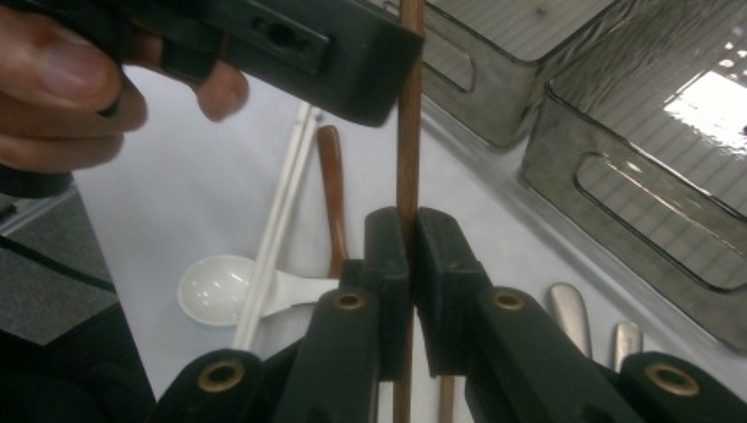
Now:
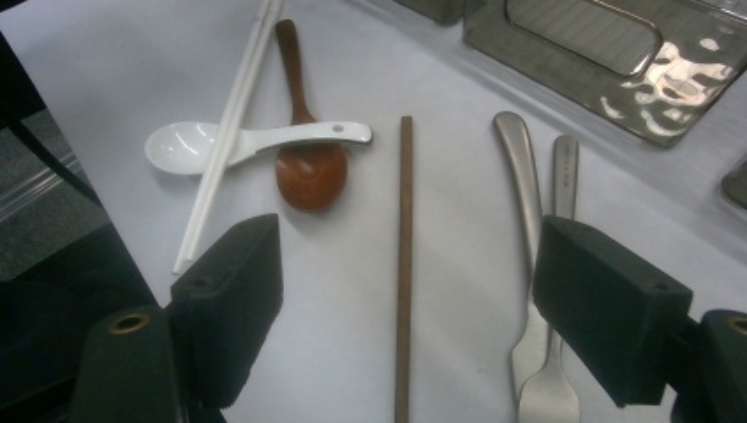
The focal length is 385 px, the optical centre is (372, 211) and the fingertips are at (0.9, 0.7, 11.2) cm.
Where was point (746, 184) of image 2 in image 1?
out of view
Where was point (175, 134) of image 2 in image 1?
[209, 276]
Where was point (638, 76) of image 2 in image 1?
[730, 293]
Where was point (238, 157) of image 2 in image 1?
[273, 309]
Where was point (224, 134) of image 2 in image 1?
[260, 275]
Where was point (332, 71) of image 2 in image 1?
[375, 196]
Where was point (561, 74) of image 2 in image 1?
[627, 239]
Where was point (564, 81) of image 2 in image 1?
[630, 249]
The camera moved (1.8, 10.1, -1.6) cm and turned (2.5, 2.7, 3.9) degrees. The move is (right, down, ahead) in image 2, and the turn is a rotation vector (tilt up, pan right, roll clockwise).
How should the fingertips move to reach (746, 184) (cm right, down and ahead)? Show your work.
Same point in image 1: out of view, so can't triangulate
Depth by eye ~ 18.1 cm
Right of the camera = (x - centre x) * depth / focal length = (746 - 372) * 18.1 / 385 = 17.6 cm
Down from the camera = (y - centre y) * depth / focal length = (184 - 211) * 18.1 / 385 = -1.3 cm
From the fingertips = (right, down, depth) - fingertips = (17.6, -1.3, 18.1) - (0.9, 0.7, 11.2) = (16.7, -2.0, 6.9) cm
Would the fingertips close on that exact spot? no
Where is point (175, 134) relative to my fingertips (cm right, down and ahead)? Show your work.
Same point in image 1: (209, 276)
Lens distortion: small
With the camera's turn undone = (209, 276) rotated by (-2.5, -2.7, -3.9) degrees = (191, 307)
Disparity in y = 307 - 134 = 173 px
Pixels from centre = 307 - 211 = 96 px
Depth = (focal length * move down - pixels from centre * move ahead) / disparity = (385 * 10.1 - 96 * (-1.6)) / 173 = (3888.5 - (-153.6)) / 173 = 4042.1 / 173 = 23.4 cm
Right of the camera = (x - centre x) * depth / focal length = (175 - 372) * 23.4 / 385 = -12.0 cm
Down from the camera = (y - centre y) * depth / focal length = (134 - 211) * 23.4 / 385 = -4.7 cm
From the fingertips = (right, down, depth) - fingertips = (-12.0, -4.7, 23.4) - (0.9, 0.7, 11.2) = (-12.9, -5.4, 12.2) cm
Would the fingertips close on that exact spot? no
